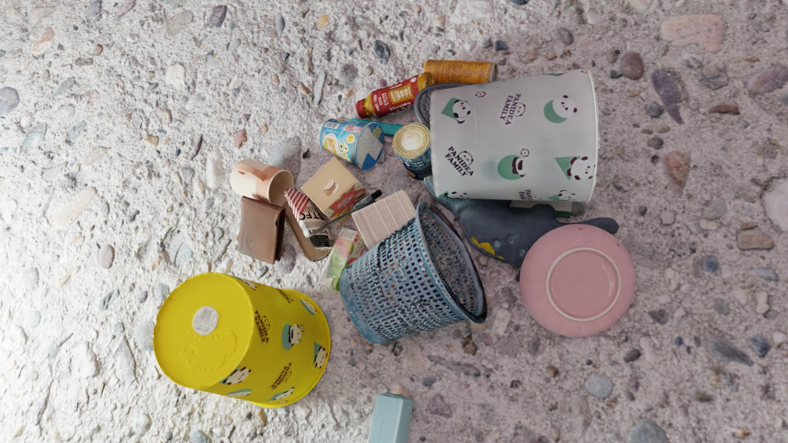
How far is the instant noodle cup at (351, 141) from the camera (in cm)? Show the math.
Edges: (319, 141), (384, 141)
Physical span ≈ 13.4 cm
Apparent span = 384 - 319 = 65 px
Focal length ≈ 560 px
Distance = focal length × physical span / apparent span = 560 × 13.4 / 65 = 115.4 cm
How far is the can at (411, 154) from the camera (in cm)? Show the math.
Edges: (416, 122), (416, 179)
Physical span ≈ 11.0 cm
Apparent span = 179 - 122 = 57 px
Distance = focal length × physical span / apparent span = 560 × 11.0 / 57 = 108.1 cm
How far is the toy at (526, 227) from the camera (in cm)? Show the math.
Edges: (423, 182), (619, 228)
Physical span ≈ 35.9 cm
Apparent span = √((619 - 423)² + (228 - 182)²) = 201 px
Distance = focal length × physical span / apparent span = 560 × 35.9 / 201 = 100.0 cm
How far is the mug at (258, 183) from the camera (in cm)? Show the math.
Edges: (233, 169), (293, 187)
Physical span ≈ 13.0 cm
Apparent span = √((293 - 233)² + (187 - 169)²) = 63 px
Distance = focal length × physical span / apparent span = 560 × 13.0 / 63 = 115.6 cm
